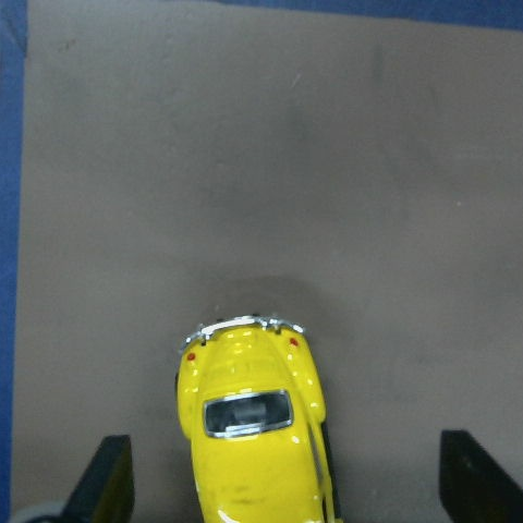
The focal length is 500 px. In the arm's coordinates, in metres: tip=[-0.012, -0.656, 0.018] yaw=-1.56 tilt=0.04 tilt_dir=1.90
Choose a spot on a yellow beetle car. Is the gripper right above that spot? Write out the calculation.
Yellow beetle car: at (251, 403)
Where the gripper would land: (283, 447)
Offset right in the picture ≈ -0.010 m
Offset up in the picture ≈ 0.020 m
Picture right, in the arm's axes = (cos(yaw), sin(yaw)) = (cos(-1.56), sin(-1.56)) = (0.011, -1.000)
Picture up, in the arm's axes = (-sin(yaw), cos(yaw)) = (1.000, 0.011)
Move = offset right × picture right + offset up × picture up = -0.010 × (0.011, -1.000) + 0.020 × (1.000, 0.011) = (0.020, 0.010) m
Target = tip + move = (-0.012, -0.656) + (0.020, 0.010) = (0.008, -0.646) m
Length of the move = √(0.020² + 0.010²) = 0.022 m
Lined up (within 0.02 m)? 0.022 ≥ 0.02, so no
